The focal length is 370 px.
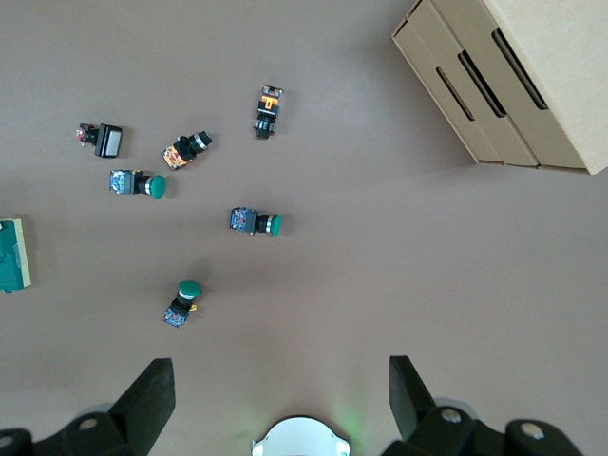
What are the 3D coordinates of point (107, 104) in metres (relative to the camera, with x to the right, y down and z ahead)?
(-0.315, -0.199, 0.579)

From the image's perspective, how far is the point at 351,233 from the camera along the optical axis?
2.046 feet

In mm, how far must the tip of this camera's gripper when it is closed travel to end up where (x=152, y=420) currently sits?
56

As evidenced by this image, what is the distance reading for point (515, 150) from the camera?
1.483 ft

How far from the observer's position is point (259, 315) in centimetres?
65.8

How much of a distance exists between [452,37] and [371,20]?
0.618 feet

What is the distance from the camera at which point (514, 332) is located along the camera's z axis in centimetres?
66.2

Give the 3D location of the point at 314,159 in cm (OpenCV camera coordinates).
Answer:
(1.4, -11.4, 59.6)

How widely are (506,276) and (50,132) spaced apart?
802mm

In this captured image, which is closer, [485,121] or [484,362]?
[485,121]

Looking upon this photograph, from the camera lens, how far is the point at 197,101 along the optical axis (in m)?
0.577

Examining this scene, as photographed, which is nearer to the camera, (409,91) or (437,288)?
(409,91)

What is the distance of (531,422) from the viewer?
98 mm

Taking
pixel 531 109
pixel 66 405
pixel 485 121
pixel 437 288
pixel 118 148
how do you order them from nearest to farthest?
pixel 531 109 → pixel 485 121 → pixel 118 148 → pixel 437 288 → pixel 66 405

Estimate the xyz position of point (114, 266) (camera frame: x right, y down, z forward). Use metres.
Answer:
(-0.335, 0.065, 0.639)

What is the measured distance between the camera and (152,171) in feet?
1.975

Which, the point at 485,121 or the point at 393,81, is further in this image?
the point at 393,81

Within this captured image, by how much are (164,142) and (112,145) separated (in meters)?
0.078

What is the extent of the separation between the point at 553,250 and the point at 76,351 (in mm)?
875

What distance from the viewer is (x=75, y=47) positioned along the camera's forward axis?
0.560m

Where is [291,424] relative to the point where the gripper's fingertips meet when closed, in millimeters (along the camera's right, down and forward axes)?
(-18, 308, 526)

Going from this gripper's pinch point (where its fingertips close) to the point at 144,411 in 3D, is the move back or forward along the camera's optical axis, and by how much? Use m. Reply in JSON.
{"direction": "back", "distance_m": 0.041}

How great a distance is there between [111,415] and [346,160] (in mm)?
528

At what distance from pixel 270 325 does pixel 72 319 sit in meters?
0.360

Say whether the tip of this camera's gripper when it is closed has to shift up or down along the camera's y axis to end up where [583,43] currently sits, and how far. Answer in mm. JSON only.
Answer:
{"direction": "up", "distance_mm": 226}

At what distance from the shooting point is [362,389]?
69.0cm

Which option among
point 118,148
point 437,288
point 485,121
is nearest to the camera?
point 485,121
